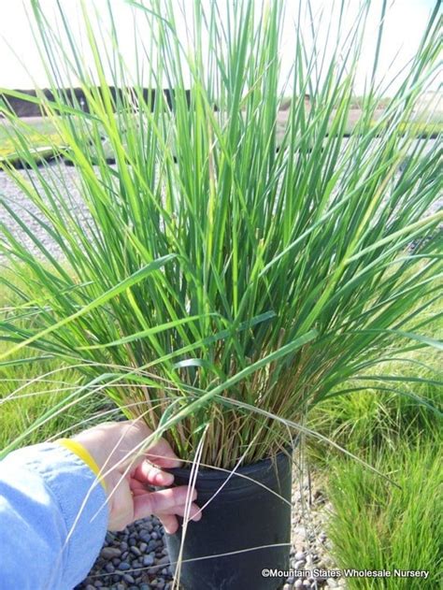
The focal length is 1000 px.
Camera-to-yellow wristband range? I'd estimate 1.089m.
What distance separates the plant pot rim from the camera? Roughly 1.165m from the viewpoint.
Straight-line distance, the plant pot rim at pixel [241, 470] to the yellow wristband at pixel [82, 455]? roughly 0.193m
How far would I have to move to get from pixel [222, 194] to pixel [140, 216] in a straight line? It's about 0.097m.
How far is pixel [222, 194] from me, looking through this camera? I'd say 1.037m.
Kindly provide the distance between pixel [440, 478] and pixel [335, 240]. The distance is about 0.430m.
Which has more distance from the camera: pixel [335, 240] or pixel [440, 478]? My answer is pixel [440, 478].
